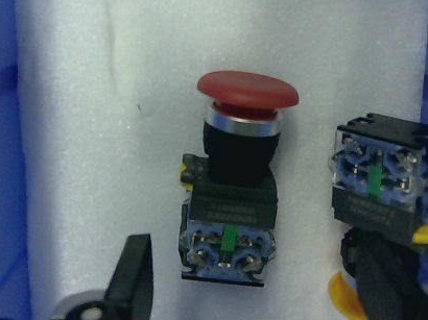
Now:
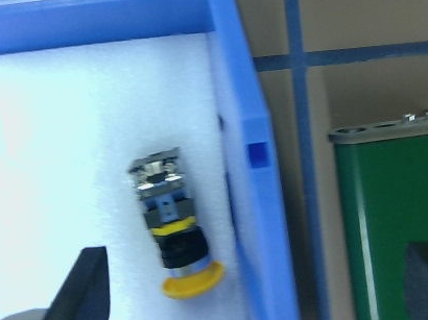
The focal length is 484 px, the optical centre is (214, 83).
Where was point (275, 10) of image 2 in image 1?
out of view
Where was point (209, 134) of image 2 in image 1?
[405, 102]
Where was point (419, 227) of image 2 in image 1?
out of view
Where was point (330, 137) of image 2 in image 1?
out of view
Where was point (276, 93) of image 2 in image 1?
out of view
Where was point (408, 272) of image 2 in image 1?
on the gripper
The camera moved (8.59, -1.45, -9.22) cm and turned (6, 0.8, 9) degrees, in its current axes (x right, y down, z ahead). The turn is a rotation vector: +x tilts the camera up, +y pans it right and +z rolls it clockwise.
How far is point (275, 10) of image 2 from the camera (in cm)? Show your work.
In image 1: out of view, so can't triangulate
Depth by eye ≈ 32.7 cm
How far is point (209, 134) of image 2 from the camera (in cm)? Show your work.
In image 1: (405, 102)
Lens distortion: small
Without the rotation = (405, 102) rotated by (-6, -0.8, -9) degrees = (403, 123)
Disparity in x = 403 - 209 = 194 px
Pixels from centre = 403 - 214 = 189 px
Depth = (focal length × move right - pixels from centre × move ahead) / disparity = (484 × 8.59 - 189 × (-9.22)) / 194 = (4157.56 - (-1742.58)) / 194 = 5900.14 / 194 = 30.4 cm
